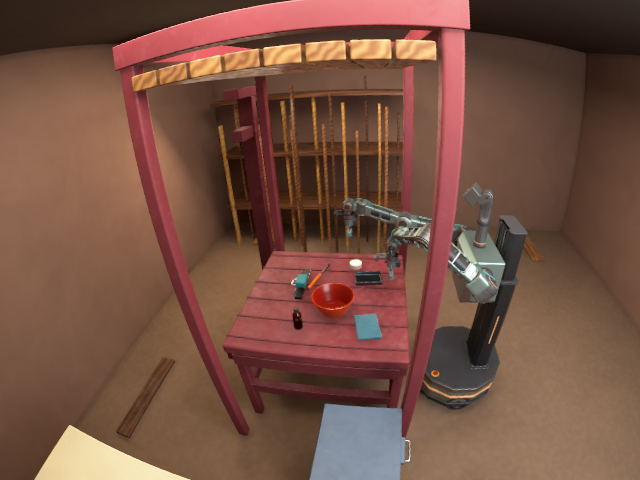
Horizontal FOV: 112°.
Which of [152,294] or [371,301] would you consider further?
[152,294]

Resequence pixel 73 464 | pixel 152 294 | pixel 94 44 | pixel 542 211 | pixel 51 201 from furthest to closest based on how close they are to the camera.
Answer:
pixel 542 211
pixel 152 294
pixel 94 44
pixel 51 201
pixel 73 464

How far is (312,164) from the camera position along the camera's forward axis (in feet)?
12.677

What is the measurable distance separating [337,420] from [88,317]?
6.191 feet

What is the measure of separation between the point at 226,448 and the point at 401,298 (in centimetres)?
138.7

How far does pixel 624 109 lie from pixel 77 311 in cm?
511.0

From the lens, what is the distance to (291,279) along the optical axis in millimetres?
2008

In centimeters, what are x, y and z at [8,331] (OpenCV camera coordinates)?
(-181.1, 53.2, 122.2)

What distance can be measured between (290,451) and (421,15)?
81.35 inches

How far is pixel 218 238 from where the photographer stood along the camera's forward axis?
13.220 ft

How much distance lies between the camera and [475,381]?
1.665 m

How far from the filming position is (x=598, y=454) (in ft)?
3.872

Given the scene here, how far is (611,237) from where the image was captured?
98.11 inches

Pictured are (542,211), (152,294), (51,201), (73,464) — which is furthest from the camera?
(542,211)

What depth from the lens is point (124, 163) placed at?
7.466 feet

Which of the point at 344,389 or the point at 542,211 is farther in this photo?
the point at 542,211

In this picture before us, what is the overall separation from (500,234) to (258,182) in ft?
5.739

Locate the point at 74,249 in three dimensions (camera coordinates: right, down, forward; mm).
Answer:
(-1694, 66, 1806)

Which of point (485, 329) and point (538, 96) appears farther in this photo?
point (538, 96)

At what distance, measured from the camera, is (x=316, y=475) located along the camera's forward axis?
3.482 ft

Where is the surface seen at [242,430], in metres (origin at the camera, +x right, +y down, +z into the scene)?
(-0.462, 1.135, 1.677)

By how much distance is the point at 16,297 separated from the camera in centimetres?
130.9

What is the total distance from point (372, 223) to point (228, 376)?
2.656m
